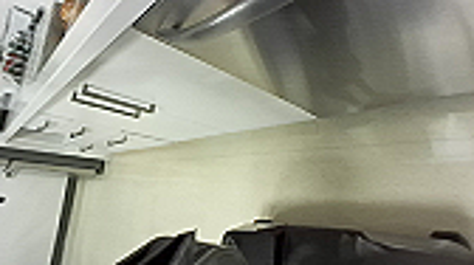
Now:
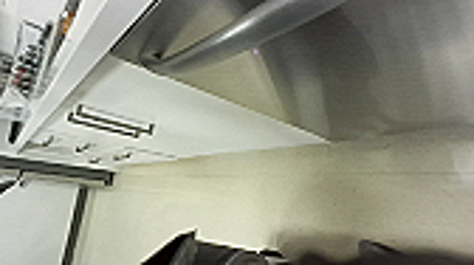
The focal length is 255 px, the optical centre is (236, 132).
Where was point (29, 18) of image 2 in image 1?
[20, 4]
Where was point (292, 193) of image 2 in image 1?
[283, 168]
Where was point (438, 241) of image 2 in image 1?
[412, 200]
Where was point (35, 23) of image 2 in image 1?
[26, 9]
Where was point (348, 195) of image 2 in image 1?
[334, 167]
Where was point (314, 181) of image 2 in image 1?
[304, 156]
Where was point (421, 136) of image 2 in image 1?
[398, 111]
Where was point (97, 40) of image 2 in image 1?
[129, 12]
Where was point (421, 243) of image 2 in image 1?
[398, 203]
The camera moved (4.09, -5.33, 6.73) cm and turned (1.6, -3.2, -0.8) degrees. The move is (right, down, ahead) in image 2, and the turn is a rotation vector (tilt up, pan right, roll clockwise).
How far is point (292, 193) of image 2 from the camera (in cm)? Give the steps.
Same point in image 1: (283, 168)
Lens distortion: small
Without the rotation = (283, 168) rotated by (-1.6, 3.2, 0.8) degrees = (298, 177)
Shift in y = 177 - 193 = -16 px
Pixels from centre = 177 - 132 = 45 px
Depth = (focal length * move down - pixels from centre * move ahead) / shift = (255 * (-5.33) - 45 * 6.73) / (-16) = (-1359.15 - 302.85) / (-16) = -1662 / (-16) = 103.9 cm
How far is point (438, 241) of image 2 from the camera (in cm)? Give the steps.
Same point in image 1: (412, 200)
Lens distortion: small
Without the rotation = (412, 200) rotated by (-1.6, 3.2, 0.8) degrees = (434, 213)
Shift in y = 213 - 241 = -28 px
Pixels from centre = 213 - 132 = 81 px
Depth = (focal length * move down - pixels from centre * move ahead) / shift = (255 * (-5.33) - 81 * 6.73) / (-28) = (-1359.15 - 545.13) / (-28) = -1904.28 / (-28) = 68.0 cm
